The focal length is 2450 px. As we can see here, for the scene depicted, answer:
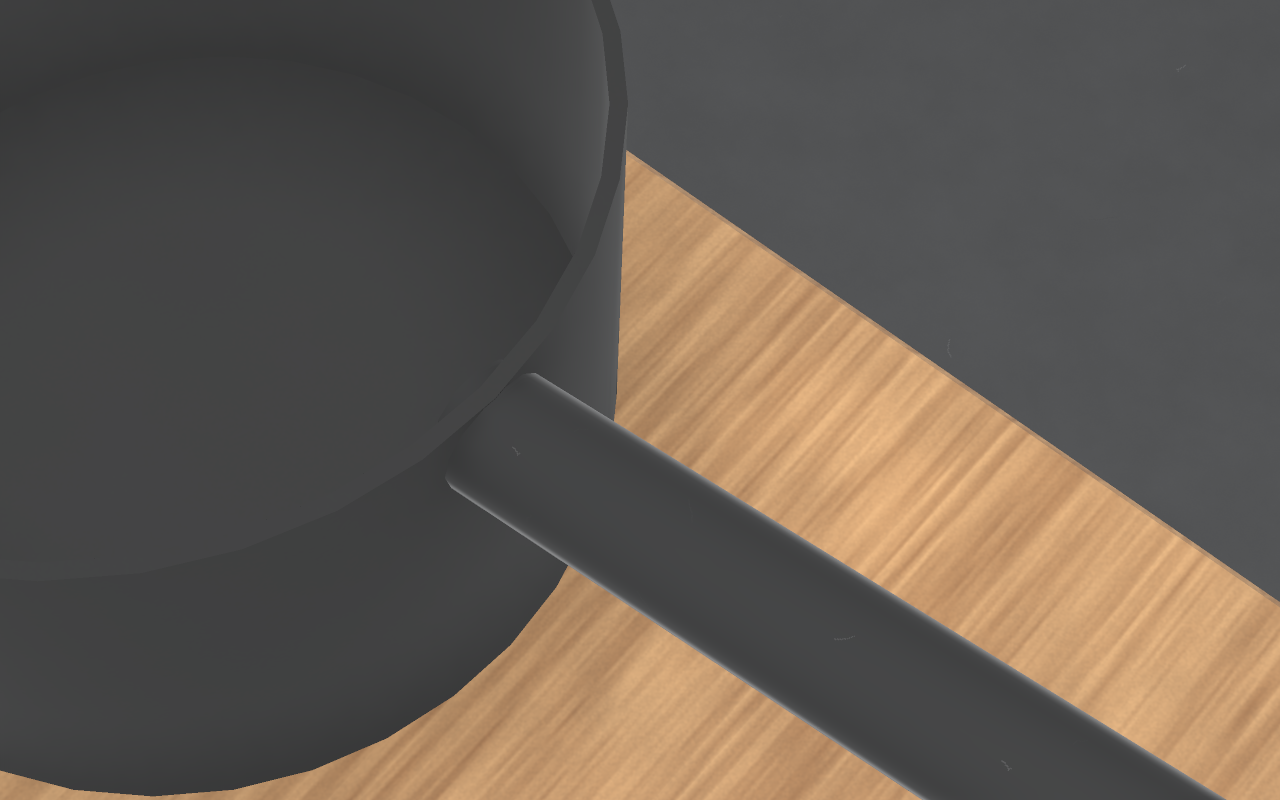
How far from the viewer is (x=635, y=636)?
453mm

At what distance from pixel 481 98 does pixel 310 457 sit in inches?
3.19

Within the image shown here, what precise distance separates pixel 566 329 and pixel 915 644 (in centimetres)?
8.2

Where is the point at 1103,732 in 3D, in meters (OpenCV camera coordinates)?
(0.061, 0.044, 0.325)

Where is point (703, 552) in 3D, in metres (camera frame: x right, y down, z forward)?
(0.009, 0.022, 0.347)

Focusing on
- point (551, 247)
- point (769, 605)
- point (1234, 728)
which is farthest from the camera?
point (551, 247)

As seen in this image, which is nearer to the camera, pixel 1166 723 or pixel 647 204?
pixel 1166 723

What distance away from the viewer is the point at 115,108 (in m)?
0.507

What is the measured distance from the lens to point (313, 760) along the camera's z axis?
436 millimetres

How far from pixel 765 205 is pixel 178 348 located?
35.20 inches

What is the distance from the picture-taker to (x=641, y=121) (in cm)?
138.1

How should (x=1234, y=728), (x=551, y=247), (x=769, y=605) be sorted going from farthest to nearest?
1. (x=551, y=247)
2. (x=1234, y=728)
3. (x=769, y=605)

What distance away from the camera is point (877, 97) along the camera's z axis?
1.389 meters

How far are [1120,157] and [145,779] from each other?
102.4 centimetres

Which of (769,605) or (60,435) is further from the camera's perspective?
(60,435)

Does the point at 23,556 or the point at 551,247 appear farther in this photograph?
the point at 551,247

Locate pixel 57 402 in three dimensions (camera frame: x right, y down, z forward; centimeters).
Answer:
(-11.2, 0.0, 47.3)

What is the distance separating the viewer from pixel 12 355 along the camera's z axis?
1.567ft

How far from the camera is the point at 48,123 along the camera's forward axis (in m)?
0.505

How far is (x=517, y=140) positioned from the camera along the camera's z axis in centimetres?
48.8

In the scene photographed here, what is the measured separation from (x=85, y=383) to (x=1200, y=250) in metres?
0.961

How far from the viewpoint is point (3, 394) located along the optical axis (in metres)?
0.473

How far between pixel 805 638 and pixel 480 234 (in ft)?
0.578
